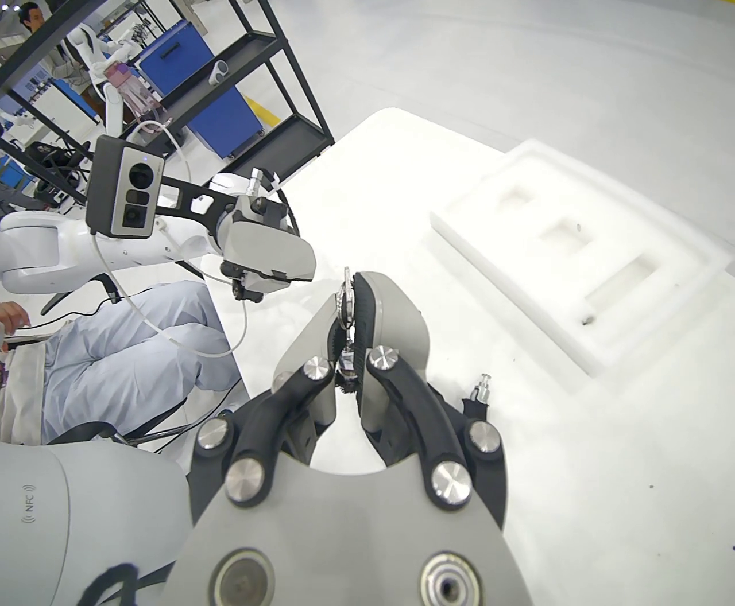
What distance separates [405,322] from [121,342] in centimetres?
94.6

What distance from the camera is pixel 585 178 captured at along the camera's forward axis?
14.31 inches

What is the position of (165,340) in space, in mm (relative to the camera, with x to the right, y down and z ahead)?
(-494, 124, 691)

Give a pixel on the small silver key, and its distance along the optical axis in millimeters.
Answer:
(344, 298), 113 millimeters

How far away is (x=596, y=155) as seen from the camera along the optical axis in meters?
1.133

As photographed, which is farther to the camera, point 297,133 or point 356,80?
point 356,80

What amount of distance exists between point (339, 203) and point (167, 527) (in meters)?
0.599

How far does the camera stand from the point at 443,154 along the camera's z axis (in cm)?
53.8

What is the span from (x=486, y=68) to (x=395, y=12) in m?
1.724

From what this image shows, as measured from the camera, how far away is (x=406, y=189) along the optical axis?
0.532 m

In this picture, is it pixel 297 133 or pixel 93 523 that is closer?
pixel 93 523

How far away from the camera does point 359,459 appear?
13.88 inches

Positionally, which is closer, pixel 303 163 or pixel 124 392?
pixel 124 392

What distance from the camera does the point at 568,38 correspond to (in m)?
1.566

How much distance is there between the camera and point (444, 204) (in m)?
0.429

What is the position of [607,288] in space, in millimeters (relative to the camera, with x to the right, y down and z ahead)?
(304, -4, 312)

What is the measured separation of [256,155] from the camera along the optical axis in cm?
130.8

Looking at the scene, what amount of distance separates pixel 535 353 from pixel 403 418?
339 mm
